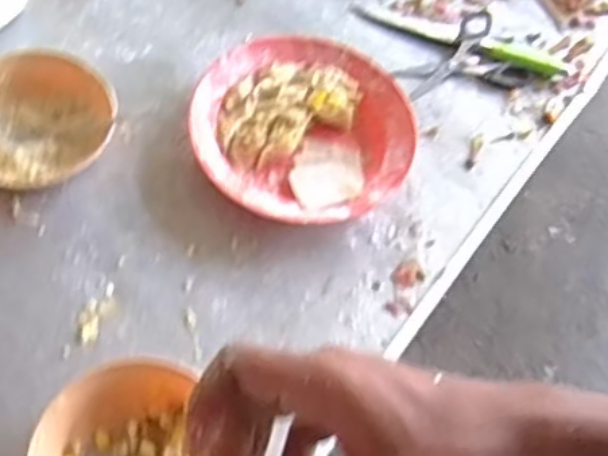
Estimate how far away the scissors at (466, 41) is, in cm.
81.8
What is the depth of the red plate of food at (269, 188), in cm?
72.9
